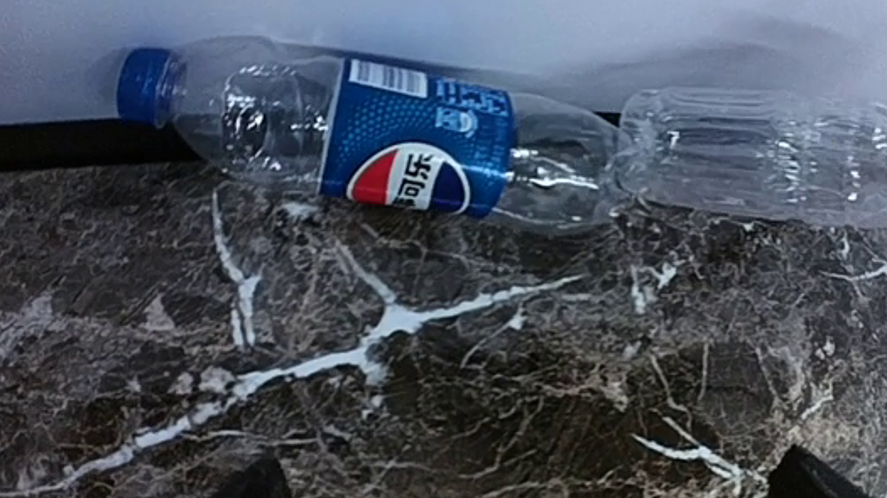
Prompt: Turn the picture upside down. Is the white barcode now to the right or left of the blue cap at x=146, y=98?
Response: left

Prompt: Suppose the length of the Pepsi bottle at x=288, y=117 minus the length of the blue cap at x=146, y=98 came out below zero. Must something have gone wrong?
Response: yes

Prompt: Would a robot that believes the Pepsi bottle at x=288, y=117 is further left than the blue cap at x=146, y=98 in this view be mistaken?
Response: yes

